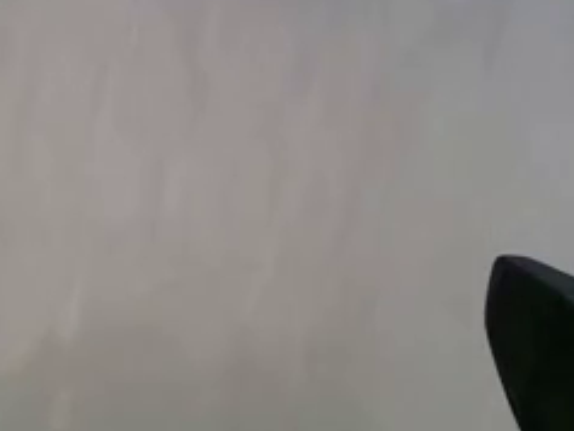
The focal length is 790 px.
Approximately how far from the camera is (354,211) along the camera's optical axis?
0.229 meters

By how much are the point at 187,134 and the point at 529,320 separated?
0.450 ft

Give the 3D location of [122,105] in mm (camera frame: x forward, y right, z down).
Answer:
(219, -47, -31)

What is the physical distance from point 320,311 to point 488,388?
0.049m

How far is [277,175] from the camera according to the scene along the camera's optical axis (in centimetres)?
22.6

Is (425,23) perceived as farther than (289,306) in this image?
Yes

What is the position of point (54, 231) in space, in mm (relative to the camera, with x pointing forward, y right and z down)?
(208, -64, 5)

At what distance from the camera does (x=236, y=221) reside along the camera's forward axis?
8.68 inches

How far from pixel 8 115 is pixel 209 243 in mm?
67

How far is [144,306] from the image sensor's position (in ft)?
0.690

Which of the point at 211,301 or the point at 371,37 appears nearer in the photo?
the point at 211,301

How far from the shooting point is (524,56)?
0.822ft

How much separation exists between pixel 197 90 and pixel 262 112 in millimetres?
20

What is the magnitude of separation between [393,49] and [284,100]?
3.8cm

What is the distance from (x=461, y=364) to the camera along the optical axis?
227mm

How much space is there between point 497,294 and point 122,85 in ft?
0.460

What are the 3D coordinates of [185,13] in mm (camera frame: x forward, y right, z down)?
(229, -30, -60)

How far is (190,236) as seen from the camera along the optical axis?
0.217 meters

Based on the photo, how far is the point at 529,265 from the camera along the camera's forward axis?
10.8cm

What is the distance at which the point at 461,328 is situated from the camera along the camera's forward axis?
22.9 cm

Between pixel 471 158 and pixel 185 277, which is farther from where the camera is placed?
pixel 471 158
